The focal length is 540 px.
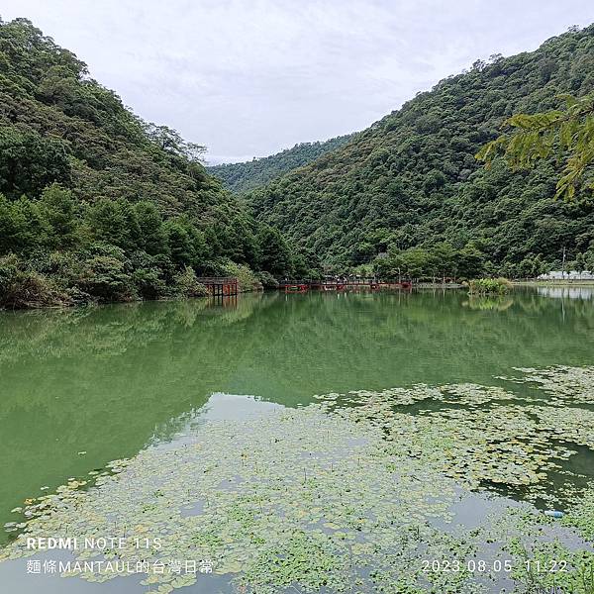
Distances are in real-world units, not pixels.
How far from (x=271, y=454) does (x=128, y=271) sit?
22.1 metres

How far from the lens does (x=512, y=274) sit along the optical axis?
55.7 m

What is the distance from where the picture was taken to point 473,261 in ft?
160

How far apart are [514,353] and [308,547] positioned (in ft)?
30.3

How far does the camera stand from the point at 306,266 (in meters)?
50.3

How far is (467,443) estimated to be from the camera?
217 inches

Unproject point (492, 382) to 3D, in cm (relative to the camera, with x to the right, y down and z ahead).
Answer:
(313, 137, 859)

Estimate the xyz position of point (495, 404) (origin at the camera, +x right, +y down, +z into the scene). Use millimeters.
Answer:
(2639, 1428, 7125)

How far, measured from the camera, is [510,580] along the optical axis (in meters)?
3.10

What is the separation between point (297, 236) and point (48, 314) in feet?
188

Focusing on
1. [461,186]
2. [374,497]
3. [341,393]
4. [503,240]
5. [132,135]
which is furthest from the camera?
[461,186]

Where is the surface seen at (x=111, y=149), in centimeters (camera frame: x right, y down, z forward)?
(-1504, -1191, 4341)

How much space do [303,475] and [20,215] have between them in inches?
798

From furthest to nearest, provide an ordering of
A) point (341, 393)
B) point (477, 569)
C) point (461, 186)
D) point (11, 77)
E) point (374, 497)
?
point (461, 186) → point (11, 77) → point (341, 393) → point (374, 497) → point (477, 569)

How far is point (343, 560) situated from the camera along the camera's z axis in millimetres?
3307

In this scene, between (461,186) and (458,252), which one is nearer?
(458,252)

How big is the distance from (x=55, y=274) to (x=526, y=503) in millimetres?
21468

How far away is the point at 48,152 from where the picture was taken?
2981cm

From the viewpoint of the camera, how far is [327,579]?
3107 millimetres

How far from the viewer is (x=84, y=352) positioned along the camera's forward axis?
444 inches

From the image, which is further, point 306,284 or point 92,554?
point 306,284

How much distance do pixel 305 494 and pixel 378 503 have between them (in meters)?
0.59

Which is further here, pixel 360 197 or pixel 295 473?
pixel 360 197
